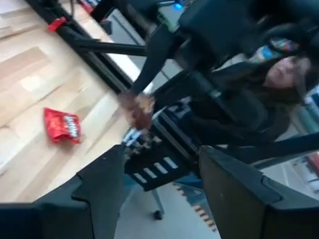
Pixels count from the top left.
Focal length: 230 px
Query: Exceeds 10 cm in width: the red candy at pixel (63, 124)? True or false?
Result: false
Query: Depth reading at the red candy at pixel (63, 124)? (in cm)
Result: ~42.9 cm
